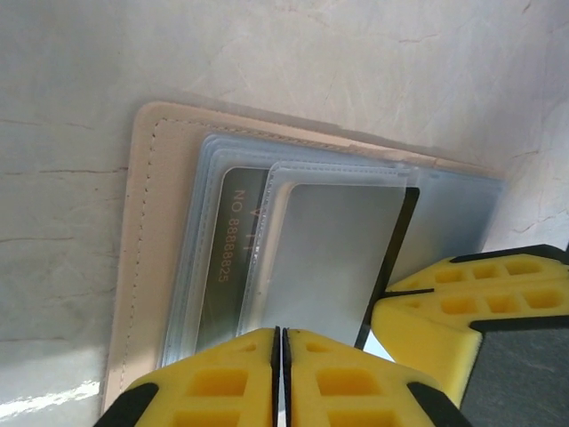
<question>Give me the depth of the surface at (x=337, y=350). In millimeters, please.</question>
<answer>The surface at (x=337, y=350) sits about 75 mm away.</answer>
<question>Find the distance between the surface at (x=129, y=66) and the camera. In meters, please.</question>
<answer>Depth: 0.069 m.</answer>
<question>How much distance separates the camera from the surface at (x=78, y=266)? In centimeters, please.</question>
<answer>Roughly 7.8 cm.</answer>
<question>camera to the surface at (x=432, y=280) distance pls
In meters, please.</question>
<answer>Close to 0.132 m.</answer>
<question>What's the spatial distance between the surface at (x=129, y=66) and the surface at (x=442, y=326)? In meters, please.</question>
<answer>The distance is about 0.108 m.</answer>
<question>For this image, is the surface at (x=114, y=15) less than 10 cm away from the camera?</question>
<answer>yes</answer>
